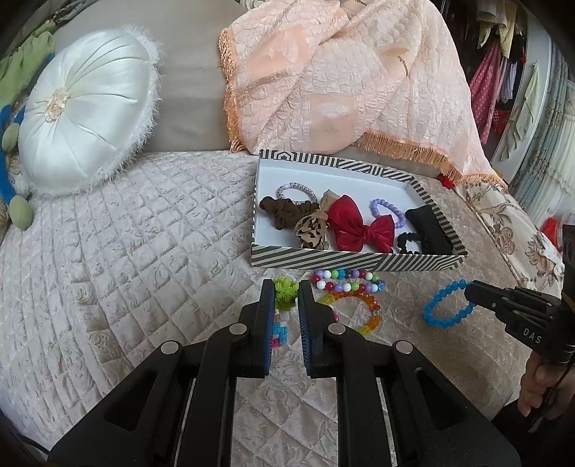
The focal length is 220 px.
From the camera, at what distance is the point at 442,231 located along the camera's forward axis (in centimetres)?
30.1

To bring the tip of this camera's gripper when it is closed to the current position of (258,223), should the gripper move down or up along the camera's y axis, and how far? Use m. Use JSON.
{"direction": "up", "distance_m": 0.050}

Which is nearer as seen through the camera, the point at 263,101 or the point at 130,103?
the point at 130,103

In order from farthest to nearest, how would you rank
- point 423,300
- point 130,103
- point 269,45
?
point 269,45 → point 130,103 → point 423,300

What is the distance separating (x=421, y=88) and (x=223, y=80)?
1.560ft

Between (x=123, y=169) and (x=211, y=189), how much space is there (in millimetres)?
210

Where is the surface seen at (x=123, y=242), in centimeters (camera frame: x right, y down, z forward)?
(-21.0, 0.9, 23.2)

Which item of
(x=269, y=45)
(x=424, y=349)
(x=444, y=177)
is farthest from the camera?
(x=444, y=177)

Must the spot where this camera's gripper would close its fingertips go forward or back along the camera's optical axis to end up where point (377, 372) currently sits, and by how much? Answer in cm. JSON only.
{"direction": "back", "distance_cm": 6.9}

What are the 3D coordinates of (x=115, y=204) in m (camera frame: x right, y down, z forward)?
(-0.270, -0.049, 0.276)

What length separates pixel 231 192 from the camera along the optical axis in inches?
13.13

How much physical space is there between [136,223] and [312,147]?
0.367 m

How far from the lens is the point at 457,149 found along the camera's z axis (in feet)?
1.641

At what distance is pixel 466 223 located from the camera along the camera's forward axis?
1.332ft

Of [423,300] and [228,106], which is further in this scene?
[228,106]

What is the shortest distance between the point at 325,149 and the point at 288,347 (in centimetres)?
40.6

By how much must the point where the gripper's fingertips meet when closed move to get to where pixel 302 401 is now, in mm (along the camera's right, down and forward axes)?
(15, 102, 14)

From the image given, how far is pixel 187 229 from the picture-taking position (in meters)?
0.269

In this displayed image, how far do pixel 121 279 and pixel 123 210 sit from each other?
0.131 meters

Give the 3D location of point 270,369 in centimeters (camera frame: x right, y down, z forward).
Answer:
(-1.2, 11.4, 16.4)

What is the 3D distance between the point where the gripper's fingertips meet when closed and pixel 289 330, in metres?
0.085

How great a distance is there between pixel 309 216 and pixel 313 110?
0.946ft

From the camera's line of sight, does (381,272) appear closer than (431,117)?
Yes

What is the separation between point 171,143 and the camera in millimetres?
449

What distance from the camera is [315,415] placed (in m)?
0.136

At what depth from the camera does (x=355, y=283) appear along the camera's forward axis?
236 mm

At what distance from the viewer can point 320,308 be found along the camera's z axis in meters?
0.094
